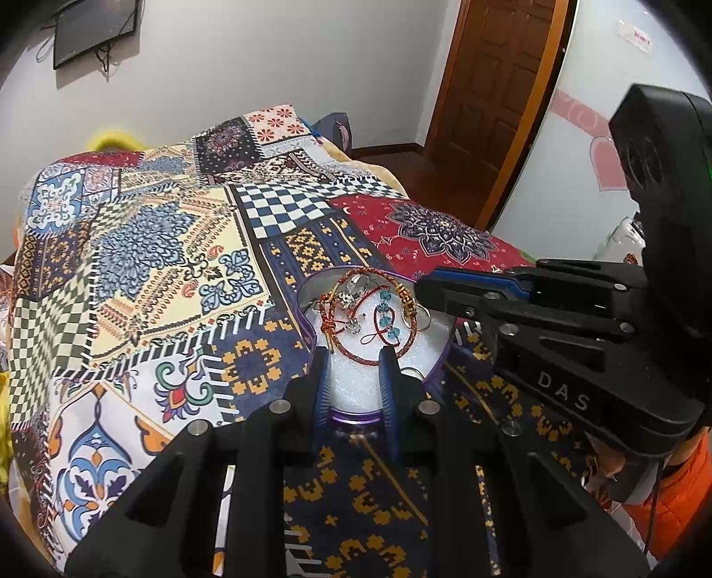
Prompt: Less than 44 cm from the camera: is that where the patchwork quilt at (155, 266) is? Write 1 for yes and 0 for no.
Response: 1

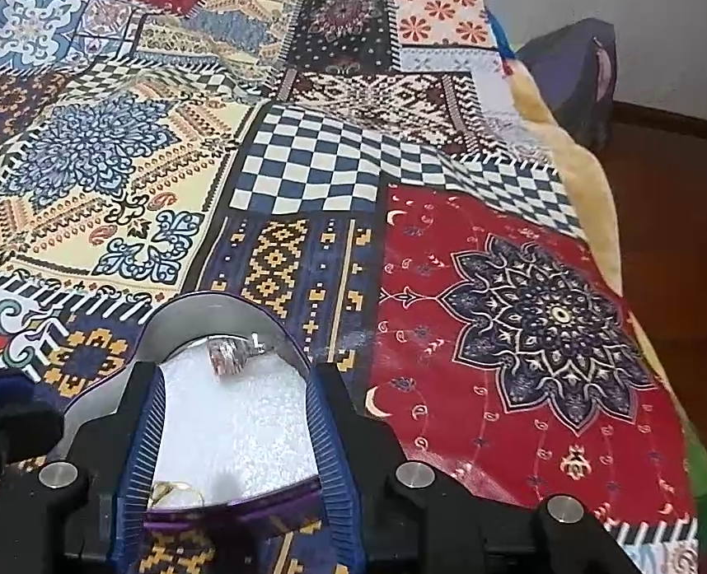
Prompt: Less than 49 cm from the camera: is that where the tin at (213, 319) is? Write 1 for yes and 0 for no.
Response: 1

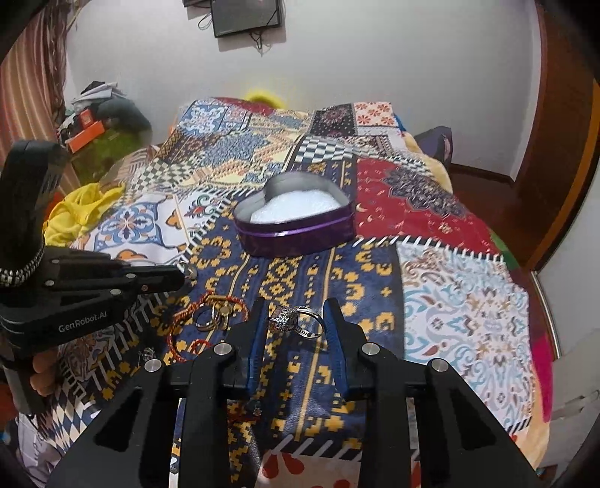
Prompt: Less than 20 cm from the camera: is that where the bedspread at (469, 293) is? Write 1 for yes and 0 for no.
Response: 1

